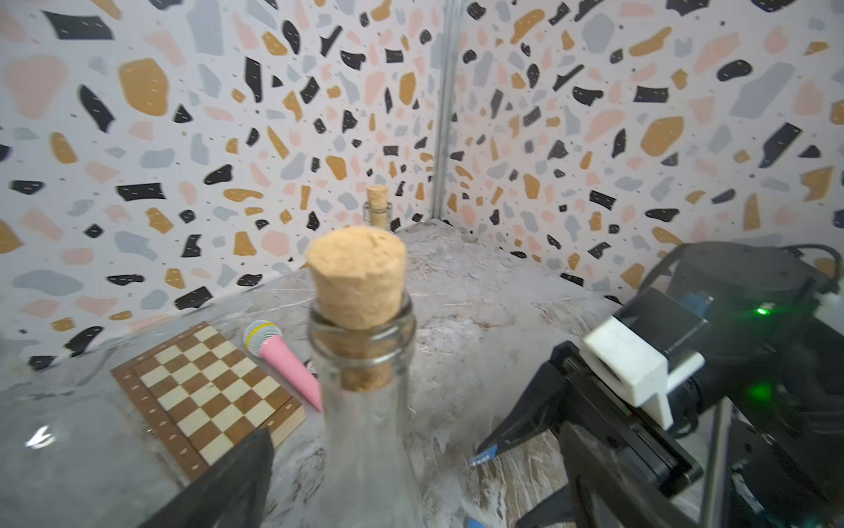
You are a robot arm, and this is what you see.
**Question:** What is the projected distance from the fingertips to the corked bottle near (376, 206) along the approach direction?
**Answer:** around 22.7 centimeters

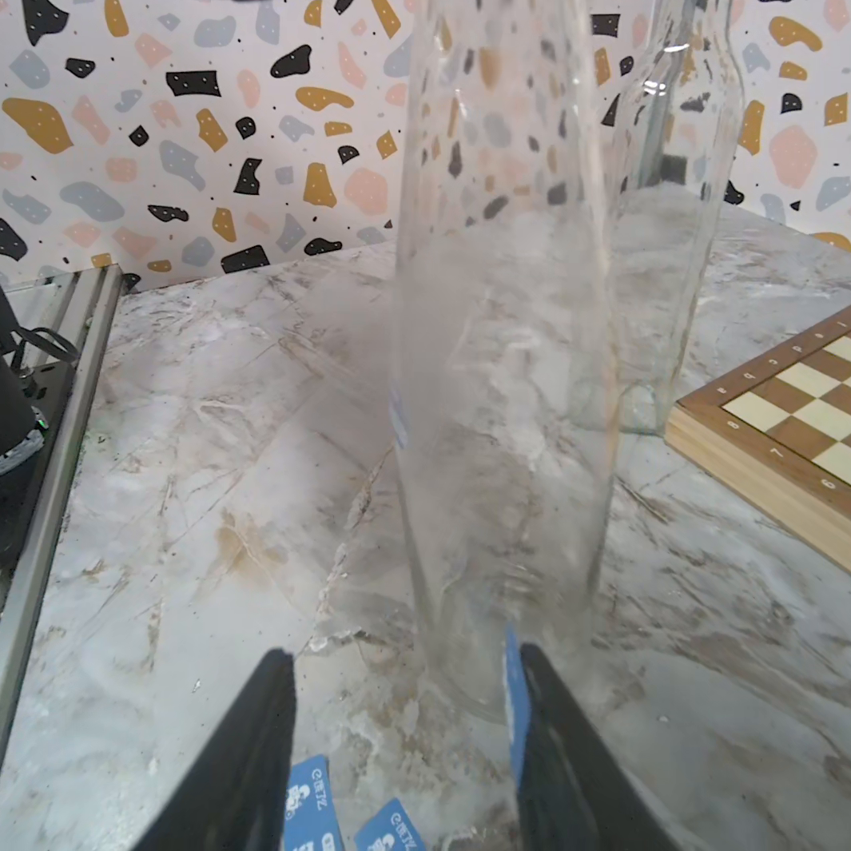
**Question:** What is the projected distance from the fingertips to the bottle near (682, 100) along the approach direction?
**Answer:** around 21.6 centimeters

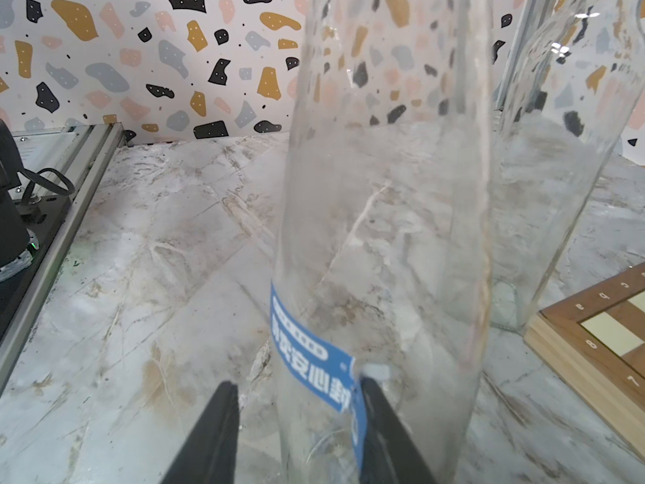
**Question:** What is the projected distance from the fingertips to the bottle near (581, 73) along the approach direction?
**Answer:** around 13.2 centimeters

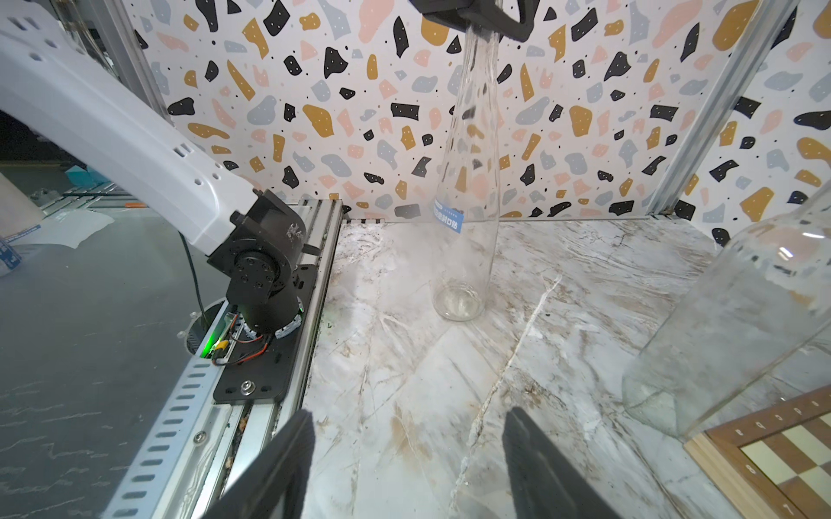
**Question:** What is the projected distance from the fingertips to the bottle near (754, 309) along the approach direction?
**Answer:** around 10.7 centimeters

